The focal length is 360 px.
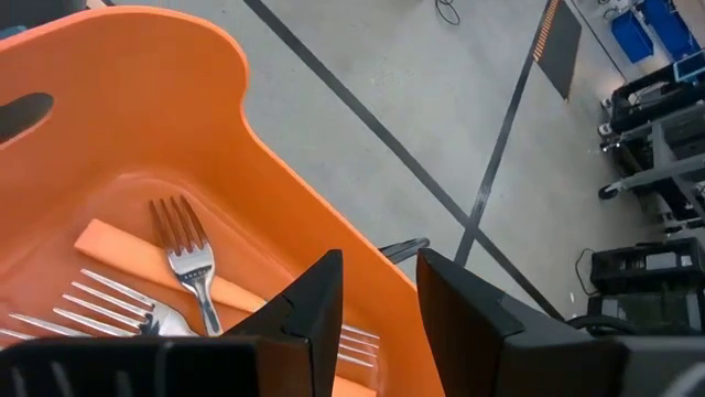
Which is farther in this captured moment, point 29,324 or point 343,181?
point 343,181

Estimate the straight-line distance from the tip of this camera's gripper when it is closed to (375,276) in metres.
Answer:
0.124

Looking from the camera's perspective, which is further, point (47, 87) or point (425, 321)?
point (47, 87)

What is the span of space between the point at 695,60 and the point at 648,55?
172.5 cm

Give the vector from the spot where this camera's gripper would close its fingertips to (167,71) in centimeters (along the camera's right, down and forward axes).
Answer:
(-9.1, -7.5, 4.7)

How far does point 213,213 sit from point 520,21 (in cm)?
321.6

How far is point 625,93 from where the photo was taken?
315.8 centimetres

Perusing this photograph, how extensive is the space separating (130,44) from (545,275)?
219.4 centimetres

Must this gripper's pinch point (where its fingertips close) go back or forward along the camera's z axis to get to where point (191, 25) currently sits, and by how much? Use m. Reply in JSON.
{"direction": "forward", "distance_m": 0.034}

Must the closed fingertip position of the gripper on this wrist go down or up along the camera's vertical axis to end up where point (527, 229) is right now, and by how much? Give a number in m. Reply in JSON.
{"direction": "down", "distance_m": 0.145}

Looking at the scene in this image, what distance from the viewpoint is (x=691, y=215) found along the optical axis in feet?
10.106

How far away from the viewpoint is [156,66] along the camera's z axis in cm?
15.2

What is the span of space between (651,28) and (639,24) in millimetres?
226

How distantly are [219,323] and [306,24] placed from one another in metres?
1.519

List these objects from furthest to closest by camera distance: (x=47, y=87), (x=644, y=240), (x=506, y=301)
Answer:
(x=644, y=240), (x=47, y=87), (x=506, y=301)

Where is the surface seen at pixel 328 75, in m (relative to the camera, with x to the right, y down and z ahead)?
(-0.086, -0.518, 1.481)

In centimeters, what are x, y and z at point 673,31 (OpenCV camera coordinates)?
(355.4, -185.1, 389.1)

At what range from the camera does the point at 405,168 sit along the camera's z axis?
5.165 ft

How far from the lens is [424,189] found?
5.239 ft

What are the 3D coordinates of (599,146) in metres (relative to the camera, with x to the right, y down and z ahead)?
(2.058, -0.446, 2.911)

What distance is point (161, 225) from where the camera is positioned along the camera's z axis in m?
0.217

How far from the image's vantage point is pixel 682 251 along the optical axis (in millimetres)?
1982

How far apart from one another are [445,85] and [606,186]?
1.656 meters

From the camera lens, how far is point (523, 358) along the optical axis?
0.179 feet

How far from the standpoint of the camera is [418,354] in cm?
24.7

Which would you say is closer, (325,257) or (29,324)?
(325,257)

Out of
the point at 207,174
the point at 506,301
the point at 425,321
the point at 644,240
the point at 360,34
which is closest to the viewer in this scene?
the point at 506,301
